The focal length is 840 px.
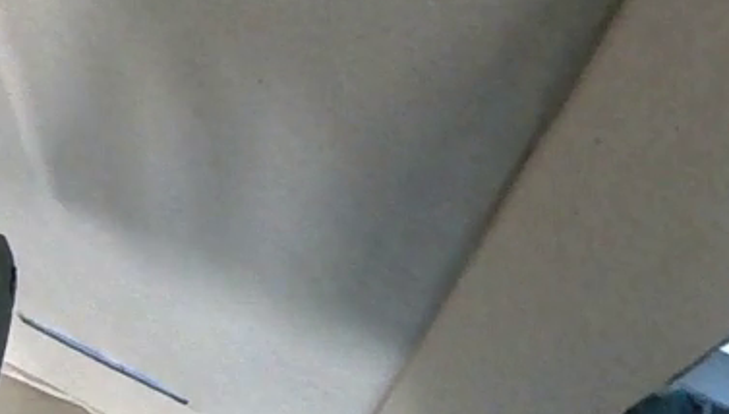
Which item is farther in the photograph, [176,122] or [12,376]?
[12,376]

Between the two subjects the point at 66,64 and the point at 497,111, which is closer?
the point at 497,111

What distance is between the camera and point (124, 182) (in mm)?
146

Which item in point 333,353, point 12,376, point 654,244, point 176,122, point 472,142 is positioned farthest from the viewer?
point 12,376

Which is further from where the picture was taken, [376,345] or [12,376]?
[12,376]

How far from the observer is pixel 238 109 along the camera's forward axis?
120mm

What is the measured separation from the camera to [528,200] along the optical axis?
0.339 ft

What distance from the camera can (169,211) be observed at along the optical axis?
0.478ft

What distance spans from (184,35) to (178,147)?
0.023 meters

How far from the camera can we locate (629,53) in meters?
0.084

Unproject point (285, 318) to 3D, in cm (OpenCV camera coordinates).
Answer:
(-1.5, 2.0, 15.1)

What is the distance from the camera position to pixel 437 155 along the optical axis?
10.9 cm

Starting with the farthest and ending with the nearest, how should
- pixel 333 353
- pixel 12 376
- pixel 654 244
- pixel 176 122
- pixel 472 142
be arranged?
pixel 12 376
pixel 333 353
pixel 176 122
pixel 472 142
pixel 654 244

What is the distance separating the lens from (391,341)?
0.142 metres

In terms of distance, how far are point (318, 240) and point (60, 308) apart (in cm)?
9.0

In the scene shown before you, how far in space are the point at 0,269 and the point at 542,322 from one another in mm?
89

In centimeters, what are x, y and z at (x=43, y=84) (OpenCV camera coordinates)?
(-5.5, -2.1, 13.7)

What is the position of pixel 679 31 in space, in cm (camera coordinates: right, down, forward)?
(2.7, -1.6, 7.8)

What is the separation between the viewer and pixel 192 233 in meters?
0.148

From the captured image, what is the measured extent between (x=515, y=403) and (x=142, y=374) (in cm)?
10.7

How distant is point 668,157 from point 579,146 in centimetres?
1.3

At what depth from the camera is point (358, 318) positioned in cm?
14.1
